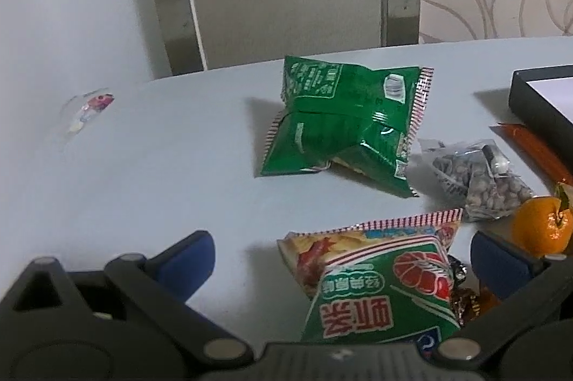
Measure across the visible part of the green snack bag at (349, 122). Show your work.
Physical size ≈ 10.8 cm
Edge pixels: (281, 112), (416, 132)
Size in the image = √((416 - 281)² + (132 - 112)²) = 136 px
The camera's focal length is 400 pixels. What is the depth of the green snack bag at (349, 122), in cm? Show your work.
Distance = focal length × physical size / size in the image = 400 × 10.8 / 136 = 31.8 cm
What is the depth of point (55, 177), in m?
0.333
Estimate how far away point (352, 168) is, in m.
0.313
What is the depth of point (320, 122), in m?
0.297
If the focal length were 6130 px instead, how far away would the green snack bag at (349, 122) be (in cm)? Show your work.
Distance = focal length × physical size / size in the image = 6130 × 10.8 / 136 = 486.8 cm
